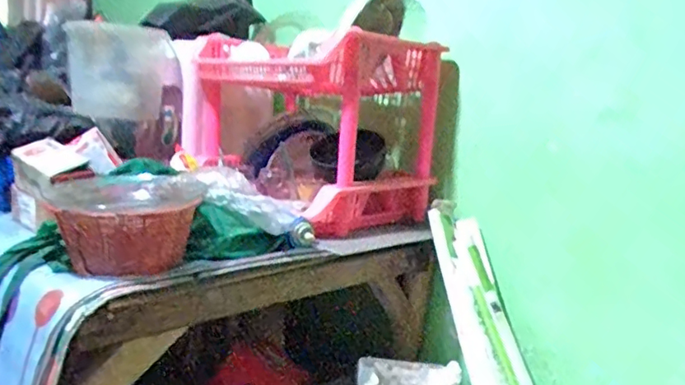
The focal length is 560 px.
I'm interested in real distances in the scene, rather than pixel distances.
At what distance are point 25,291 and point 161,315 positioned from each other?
18.4 centimetres

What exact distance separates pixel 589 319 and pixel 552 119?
1.208 feet

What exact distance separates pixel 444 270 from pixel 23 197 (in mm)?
831

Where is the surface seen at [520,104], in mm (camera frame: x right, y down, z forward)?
(340, -169, 1074)

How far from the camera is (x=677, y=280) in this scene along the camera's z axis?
2.953 ft

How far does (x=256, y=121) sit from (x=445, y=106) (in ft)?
1.676

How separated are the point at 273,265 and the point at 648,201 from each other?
24.82 inches

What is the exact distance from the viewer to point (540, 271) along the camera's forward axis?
1049 millimetres

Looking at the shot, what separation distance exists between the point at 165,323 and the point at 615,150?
2.617 feet

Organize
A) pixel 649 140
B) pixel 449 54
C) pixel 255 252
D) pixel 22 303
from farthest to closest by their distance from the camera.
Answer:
pixel 449 54
pixel 649 140
pixel 255 252
pixel 22 303

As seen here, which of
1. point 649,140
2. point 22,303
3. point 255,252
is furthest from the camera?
point 649,140

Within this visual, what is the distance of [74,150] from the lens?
1079 mm

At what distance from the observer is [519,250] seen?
3.497ft

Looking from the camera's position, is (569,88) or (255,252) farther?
(569,88)

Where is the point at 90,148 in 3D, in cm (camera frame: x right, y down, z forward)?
(-46.7, -8.2, 104.5)

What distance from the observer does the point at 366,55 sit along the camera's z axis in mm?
997

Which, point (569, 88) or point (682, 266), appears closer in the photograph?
point (682, 266)

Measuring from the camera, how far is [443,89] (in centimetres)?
111.1

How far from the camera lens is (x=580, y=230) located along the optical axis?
39.74 inches

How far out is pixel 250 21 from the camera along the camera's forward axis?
1351 mm

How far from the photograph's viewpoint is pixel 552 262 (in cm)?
103.2

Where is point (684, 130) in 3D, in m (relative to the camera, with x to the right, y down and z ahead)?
(0.565, -0.103, 0.930)
